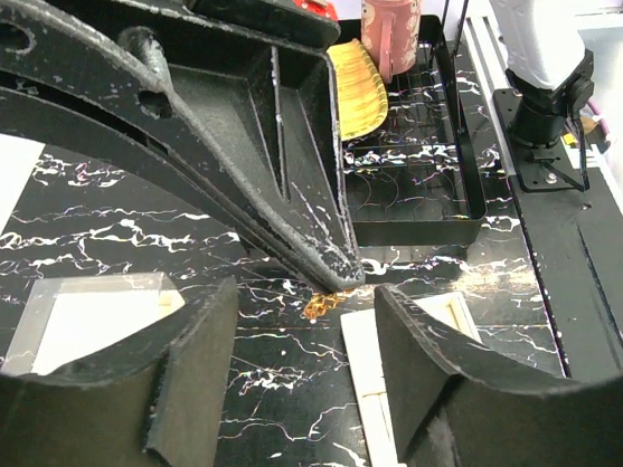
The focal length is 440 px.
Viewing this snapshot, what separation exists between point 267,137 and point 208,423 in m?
0.083

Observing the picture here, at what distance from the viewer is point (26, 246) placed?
0.594m

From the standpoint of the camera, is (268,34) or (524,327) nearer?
(268,34)

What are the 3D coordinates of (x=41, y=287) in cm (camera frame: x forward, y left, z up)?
(42.9, 26.8, -5.4)

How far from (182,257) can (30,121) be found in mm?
452

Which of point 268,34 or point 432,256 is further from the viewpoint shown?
point 432,256

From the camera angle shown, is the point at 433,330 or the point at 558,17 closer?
the point at 433,330

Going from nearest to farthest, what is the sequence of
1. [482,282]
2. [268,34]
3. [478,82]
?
[268,34], [482,282], [478,82]

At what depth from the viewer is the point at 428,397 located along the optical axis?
0.080 m

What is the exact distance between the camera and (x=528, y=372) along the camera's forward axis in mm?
77

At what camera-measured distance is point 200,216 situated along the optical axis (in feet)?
1.955

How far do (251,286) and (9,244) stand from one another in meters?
0.356

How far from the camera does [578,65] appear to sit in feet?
1.558

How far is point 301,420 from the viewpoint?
0.435m

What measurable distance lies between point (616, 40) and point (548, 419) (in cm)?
90.1

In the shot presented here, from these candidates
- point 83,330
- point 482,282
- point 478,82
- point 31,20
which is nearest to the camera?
point 31,20

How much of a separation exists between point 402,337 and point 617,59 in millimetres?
818

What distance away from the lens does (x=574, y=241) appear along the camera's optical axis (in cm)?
51.6

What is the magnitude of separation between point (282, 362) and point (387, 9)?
489 mm

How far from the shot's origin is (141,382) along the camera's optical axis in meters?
0.064

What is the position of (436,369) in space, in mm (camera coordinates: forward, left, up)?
(78, -23, -24)

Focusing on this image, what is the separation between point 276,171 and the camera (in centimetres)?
13.3

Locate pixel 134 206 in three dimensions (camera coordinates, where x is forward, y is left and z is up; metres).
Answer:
(0.617, 0.250, 0.039)
